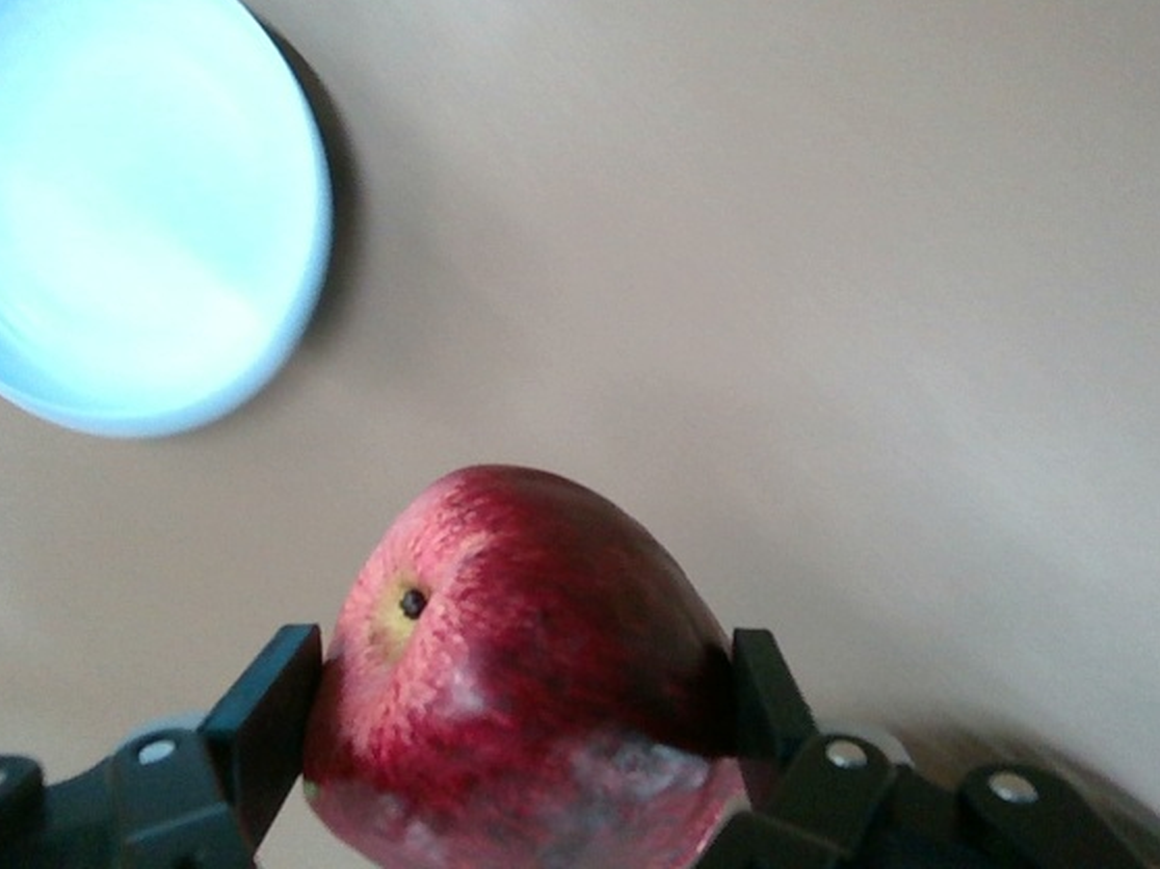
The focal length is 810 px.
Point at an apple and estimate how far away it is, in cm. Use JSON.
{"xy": [524, 707], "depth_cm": 12.0}
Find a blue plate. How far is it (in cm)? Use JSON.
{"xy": [119, 173], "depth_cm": 34.6}
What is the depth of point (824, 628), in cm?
36.0
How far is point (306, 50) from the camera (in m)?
0.336
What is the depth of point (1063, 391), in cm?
33.2
